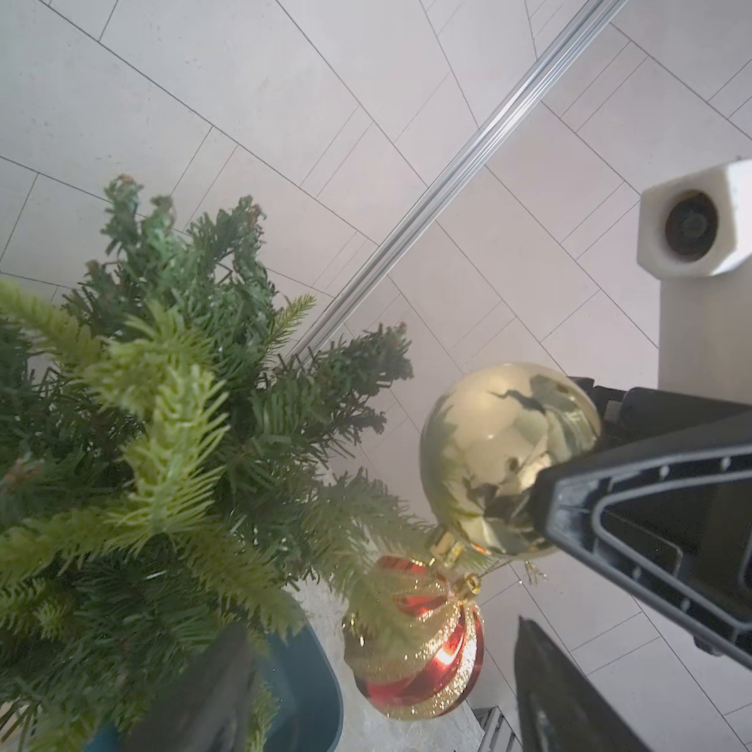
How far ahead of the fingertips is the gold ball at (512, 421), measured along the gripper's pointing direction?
Around 0.047 meters to go.
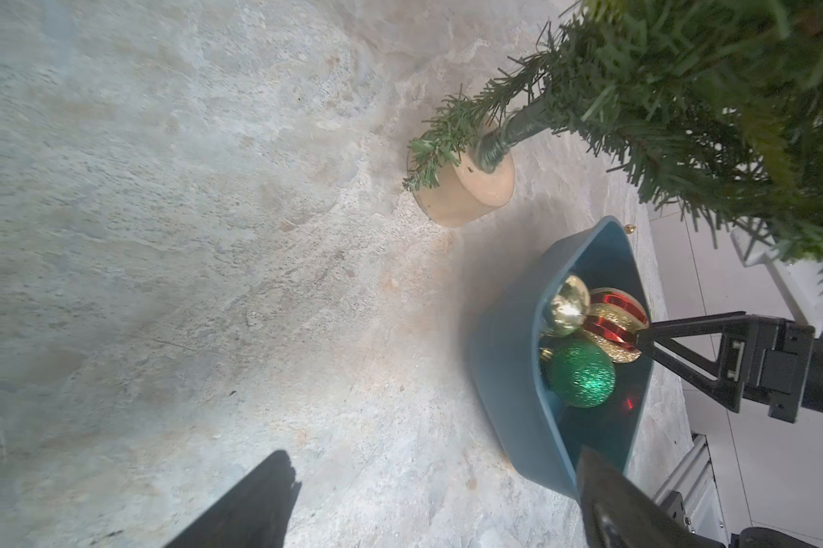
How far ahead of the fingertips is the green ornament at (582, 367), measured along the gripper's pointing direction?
Around 0.146 meters to go.
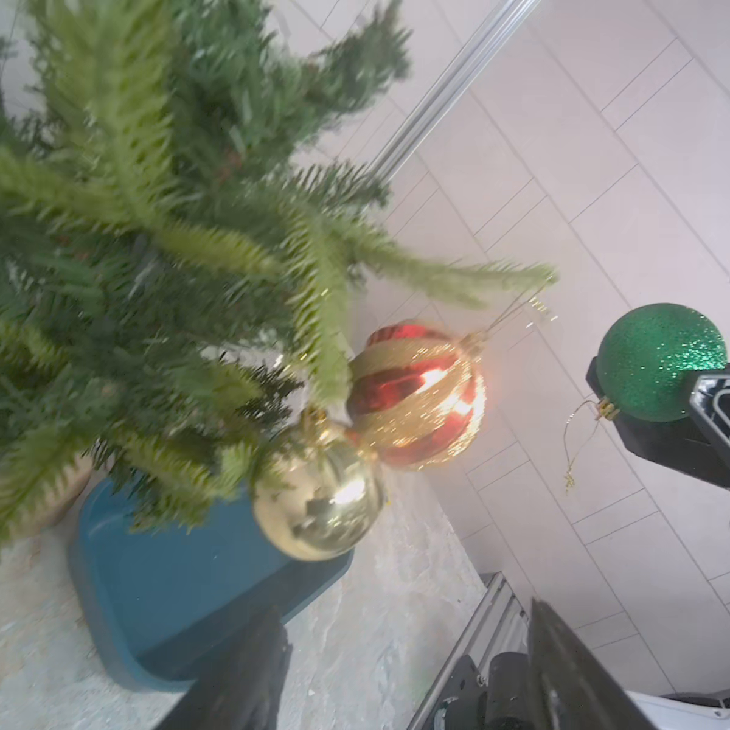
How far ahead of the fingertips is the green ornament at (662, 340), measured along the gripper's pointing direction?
Around 0.116 meters to go.
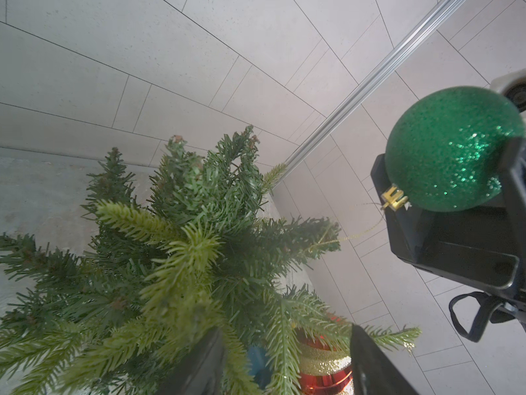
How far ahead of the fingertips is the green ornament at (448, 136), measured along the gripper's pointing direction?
Around 0.034 meters to go.
